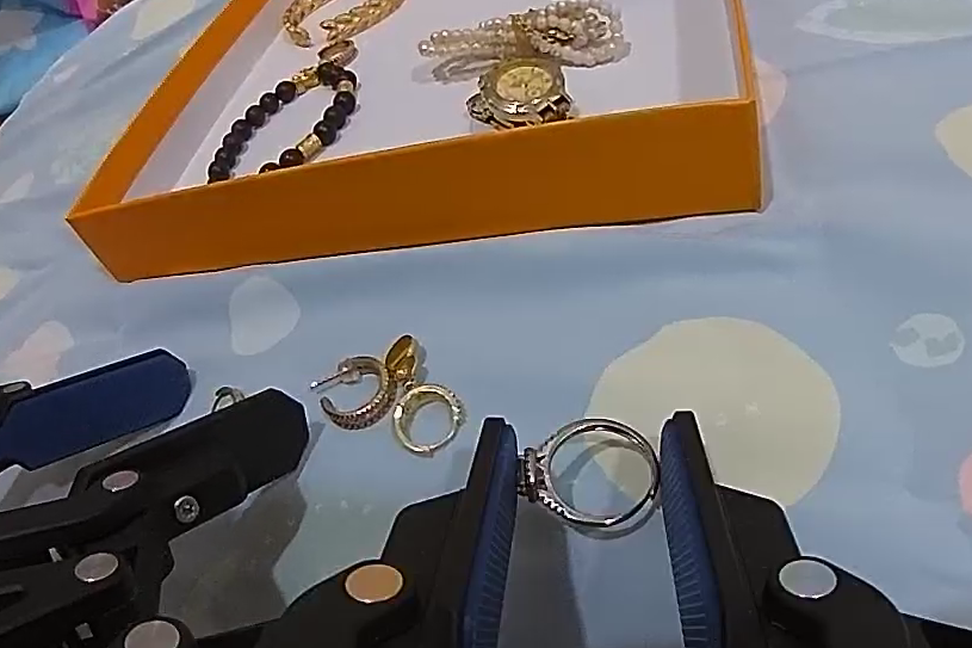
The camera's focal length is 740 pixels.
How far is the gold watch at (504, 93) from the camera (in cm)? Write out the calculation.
Physical size ≈ 2.7 cm
Opposite edges: (471, 97), (565, 86)
Size in pixels = √((565 − 471)² + (97 − 86)²) = 95 px
Distance = focal length × physical size / size in pixels = 740 × 2.7 / 95 = 21.0 cm
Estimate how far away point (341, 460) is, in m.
0.150
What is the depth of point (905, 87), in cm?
18.8
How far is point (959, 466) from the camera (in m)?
0.117
